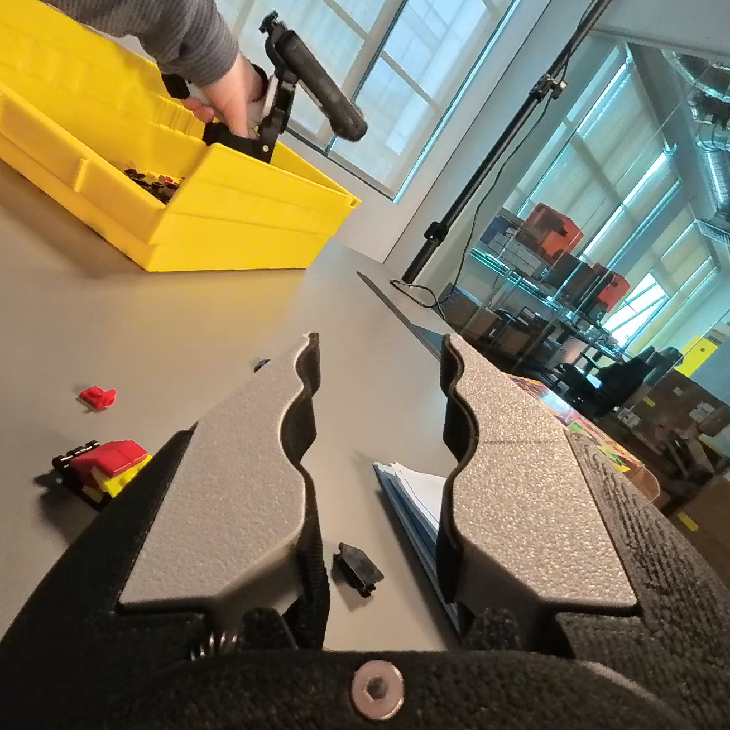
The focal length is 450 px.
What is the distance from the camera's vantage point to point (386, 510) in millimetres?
252

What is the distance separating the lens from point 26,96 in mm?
369

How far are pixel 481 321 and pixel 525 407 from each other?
13.304ft

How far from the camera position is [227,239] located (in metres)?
0.37

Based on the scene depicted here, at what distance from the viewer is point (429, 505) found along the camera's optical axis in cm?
25.0

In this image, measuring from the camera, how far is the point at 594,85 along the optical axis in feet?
12.77

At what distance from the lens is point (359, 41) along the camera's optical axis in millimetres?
2822

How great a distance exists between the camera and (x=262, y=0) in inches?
97.29

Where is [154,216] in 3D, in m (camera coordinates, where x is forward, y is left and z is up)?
(0.294, 0.133, 0.093)

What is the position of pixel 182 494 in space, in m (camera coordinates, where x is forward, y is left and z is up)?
(0.080, 0.032, -0.023)

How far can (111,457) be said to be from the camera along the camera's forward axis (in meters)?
0.16

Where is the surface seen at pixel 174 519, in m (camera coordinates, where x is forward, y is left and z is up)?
(0.075, 0.031, -0.026)

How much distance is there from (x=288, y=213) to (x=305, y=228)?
5.2 cm

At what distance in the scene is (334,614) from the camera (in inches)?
6.98

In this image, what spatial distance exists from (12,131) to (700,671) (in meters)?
0.42

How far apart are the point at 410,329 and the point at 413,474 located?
13.93 inches

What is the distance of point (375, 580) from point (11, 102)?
0.37m

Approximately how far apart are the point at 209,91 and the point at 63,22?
10.9 cm
